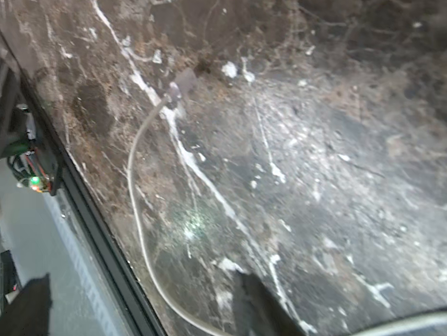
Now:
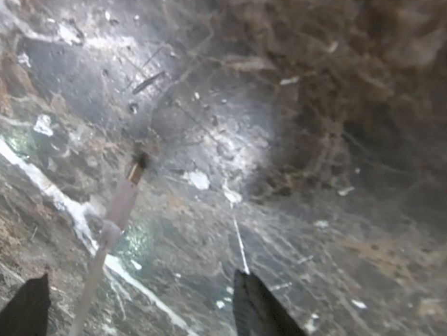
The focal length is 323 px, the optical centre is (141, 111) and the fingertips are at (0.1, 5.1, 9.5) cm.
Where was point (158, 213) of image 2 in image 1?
[212, 105]
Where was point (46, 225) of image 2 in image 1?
[155, 135]
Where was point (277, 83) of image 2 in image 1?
out of view
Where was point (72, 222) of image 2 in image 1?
[168, 127]
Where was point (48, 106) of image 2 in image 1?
[160, 43]
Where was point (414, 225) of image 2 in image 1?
[358, 65]
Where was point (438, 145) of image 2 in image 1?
out of view
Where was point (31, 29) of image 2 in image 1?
out of view
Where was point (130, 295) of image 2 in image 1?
[200, 190]
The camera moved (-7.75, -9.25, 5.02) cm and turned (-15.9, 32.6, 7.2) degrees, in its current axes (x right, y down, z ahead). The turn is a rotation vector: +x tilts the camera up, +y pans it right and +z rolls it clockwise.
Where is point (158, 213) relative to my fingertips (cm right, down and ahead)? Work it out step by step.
In image 1: (212, 105)
Lens distortion: small
Without the rotation = (212, 105) rotated by (15.9, -32.6, -7.2) degrees = (12, 10)
Parallax in y = 10 - 213 = -203 px
Pixels from centre = 10 - 111 = -101 px
Depth = (focal length * move down - pixels from centre * move ahead) / parallax = (323 * (-9.25) - (-101) * 5.02) / (-203) = (-2987.75 - (-507.02)) / (-203) = -2480.73 / (-203) = 12.2 cm
Right of the camera: about 0.6 cm
Down from the camera: about 3.6 cm
From the fingertips = (right, down, depth) - fingertips = (0.6, 3.6, 12.2) - (0.1, 5.1, 9.5) = (0.5, -1.5, 2.7) cm
If I closed now, would that point be between the fingertips? no
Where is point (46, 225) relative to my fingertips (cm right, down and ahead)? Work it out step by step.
In image 1: (155, 135)
Lens distortion: small
Without the rotation = (155, 135) rotated by (15.9, -32.6, -7.2) degrees = (-52, 50)
Parallax in y = 50 - 225 = -175 px
Pixels from centre = 50 - 111 = -61 px
Depth = (focal length * move down - pixels from centre * move ahead) / parallax = (323 * (-9.25) - (-61) * 5.02) / (-175) = (-2987.75 - (-306.22)) / (-175) = -2681.53 / (-175) = 15.3 cm
Right of the camera: about -4.5 cm
Down from the camera: about 5.1 cm
From the fingertips = (right, down, depth) - fingertips = (-4.5, 5.1, 15.3) - (0.1, 5.1, 9.5) = (-4.6, 0.0, 5.8) cm
If I closed now, would that point be between the fingertips? no
